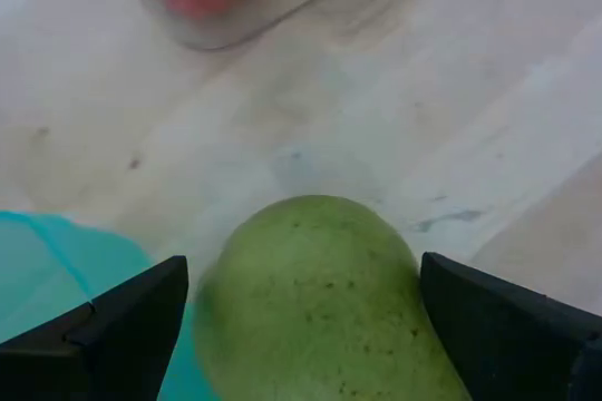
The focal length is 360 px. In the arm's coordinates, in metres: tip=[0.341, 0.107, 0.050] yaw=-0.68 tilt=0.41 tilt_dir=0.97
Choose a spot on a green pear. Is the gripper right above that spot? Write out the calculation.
Green pear: pixel (322, 301)
Going straight down, the gripper lands at: (302, 266)
Gap right in the image ≈ 0.005 m
Gap up in the image ≈ -0.008 m
Image right, in the arm's axes = (cos(yaw), sin(yaw)) = (cos(-0.68), sin(-0.68)) = (0.778, -0.629)
Image up, in the arm's axes = (-sin(yaw), cos(yaw)) = (0.629, 0.778)
Move = gap right × image right + gap up × image up = 0.005 × (0.778, -0.629) + (-0.008) × (0.629, 0.778) = (-0.001, -0.009) m
Target = tip + move = (0.341, 0.107) + (-0.001, -0.009) = (0.340, 0.098) m
Distance to move = √((-0.001)² + (-0.009)²) = 0.009 m
Lined up (within 0.02 m)? 0.009 < 0.02, so yes
